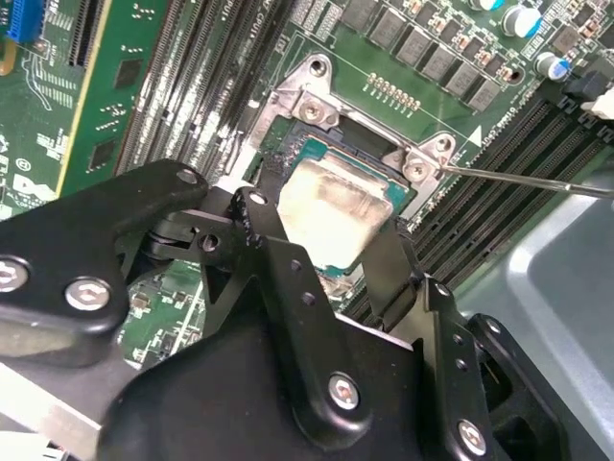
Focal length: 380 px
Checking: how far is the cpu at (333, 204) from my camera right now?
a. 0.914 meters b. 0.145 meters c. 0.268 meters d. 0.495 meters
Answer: b. 0.145 meters
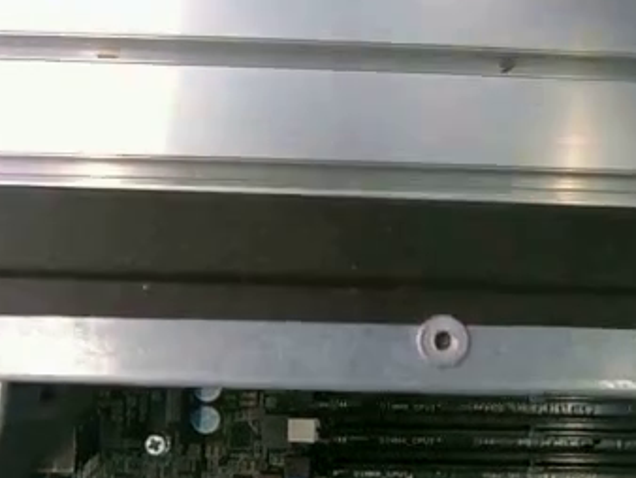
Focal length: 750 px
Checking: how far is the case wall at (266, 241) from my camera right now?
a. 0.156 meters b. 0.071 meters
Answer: b. 0.071 meters
